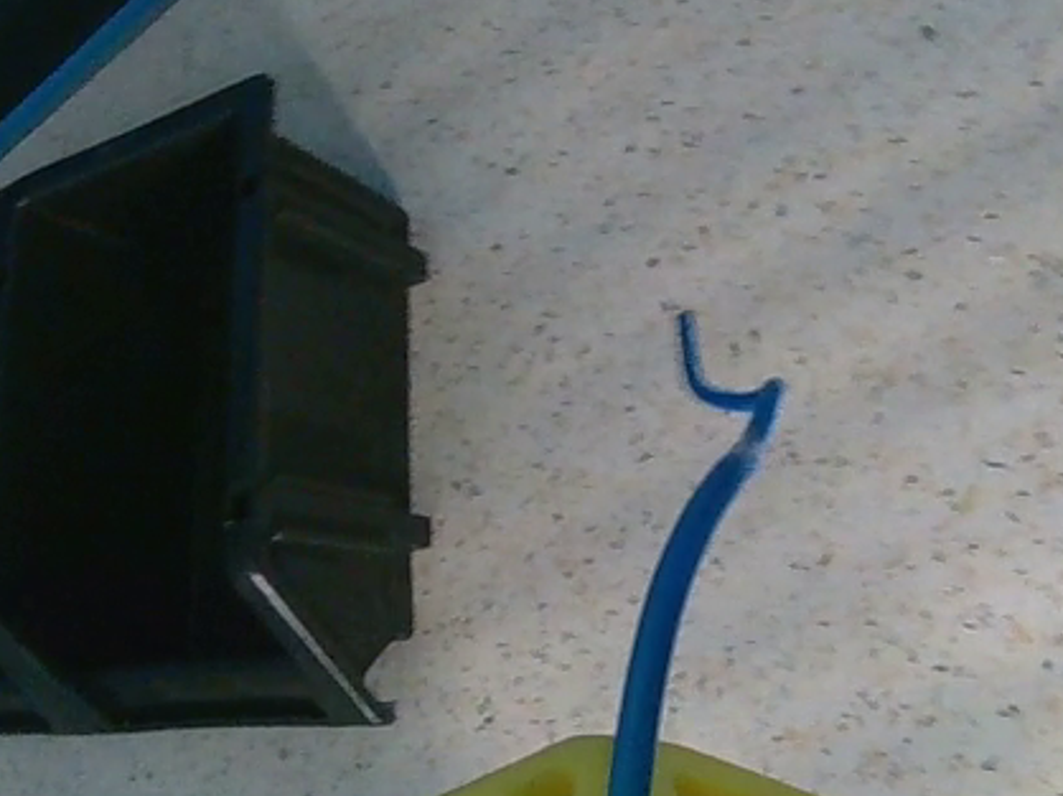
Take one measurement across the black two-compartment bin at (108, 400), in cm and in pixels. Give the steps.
Physical size ~ 18.5 cm
Edges: (109, 142), (114, 727)
Size in pixels = sqrt((114 - 109)**2 + (727 - 142)**2) = 585 px
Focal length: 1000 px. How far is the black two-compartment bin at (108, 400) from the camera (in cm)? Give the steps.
Depth = focal length * physical size / size in pixels = 1000 * 18.5 / 585 = 31.6 cm
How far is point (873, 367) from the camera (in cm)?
26.2
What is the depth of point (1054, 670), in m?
0.229
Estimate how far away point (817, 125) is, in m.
0.283
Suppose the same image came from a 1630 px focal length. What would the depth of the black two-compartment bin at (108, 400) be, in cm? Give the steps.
Depth = focal length * physical size / size in pixels = 1630 * 18.5 / 585 = 51.5 cm
